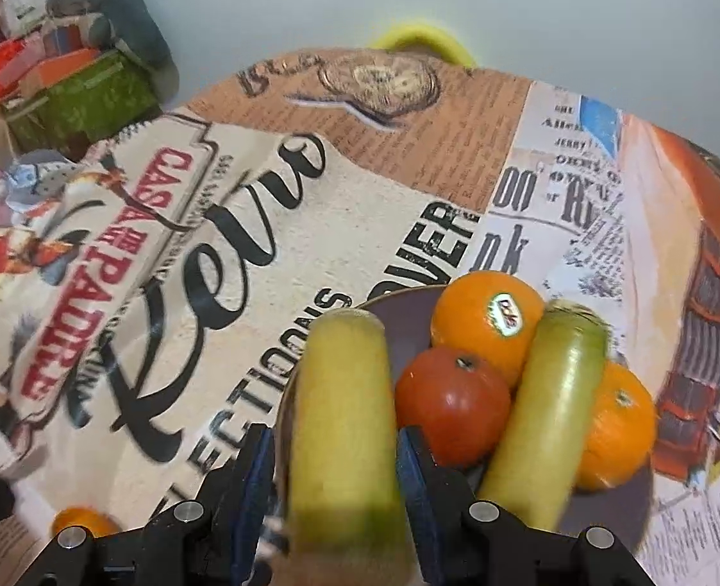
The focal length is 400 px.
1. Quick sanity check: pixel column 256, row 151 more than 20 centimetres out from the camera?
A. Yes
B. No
A.
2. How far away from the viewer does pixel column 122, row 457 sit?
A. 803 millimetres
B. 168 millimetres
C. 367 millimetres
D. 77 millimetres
B.
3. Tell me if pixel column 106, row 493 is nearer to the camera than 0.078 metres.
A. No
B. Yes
A.
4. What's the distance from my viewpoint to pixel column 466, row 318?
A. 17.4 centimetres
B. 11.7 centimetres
A.
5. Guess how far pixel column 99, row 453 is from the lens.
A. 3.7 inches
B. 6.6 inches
B.
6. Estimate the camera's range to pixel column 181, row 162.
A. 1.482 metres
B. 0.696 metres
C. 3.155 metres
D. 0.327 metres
D.
